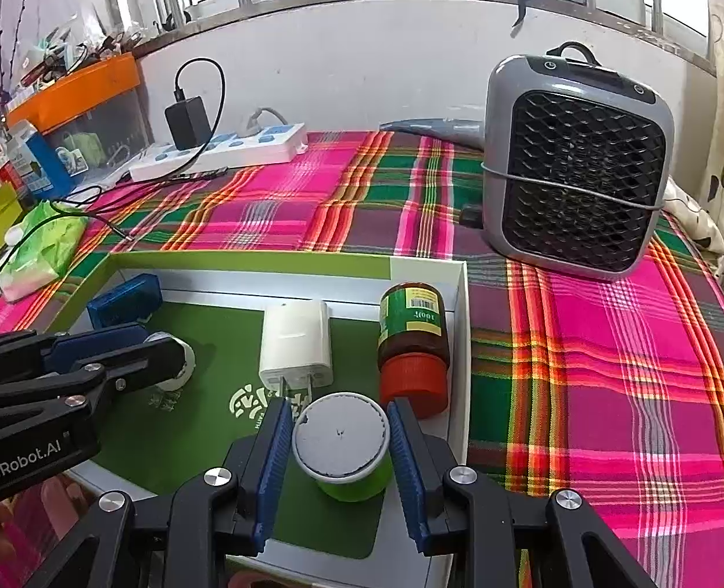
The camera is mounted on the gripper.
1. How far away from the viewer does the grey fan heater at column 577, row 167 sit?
approx. 160 mm
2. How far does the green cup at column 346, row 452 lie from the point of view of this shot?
approx. 98 mm
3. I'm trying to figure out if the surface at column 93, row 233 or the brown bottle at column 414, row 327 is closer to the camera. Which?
the brown bottle at column 414, row 327
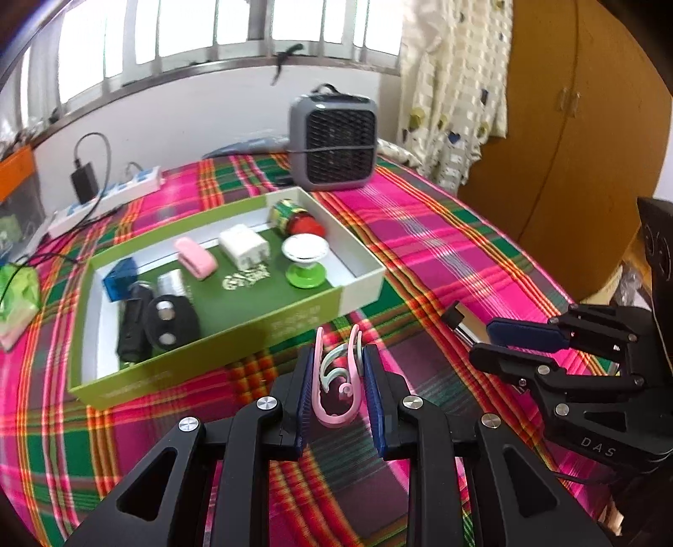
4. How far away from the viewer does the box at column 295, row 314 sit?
approx. 156 mm
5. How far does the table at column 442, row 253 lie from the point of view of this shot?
approx. 256 mm
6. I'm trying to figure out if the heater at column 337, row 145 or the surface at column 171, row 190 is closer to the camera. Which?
the heater at column 337, row 145
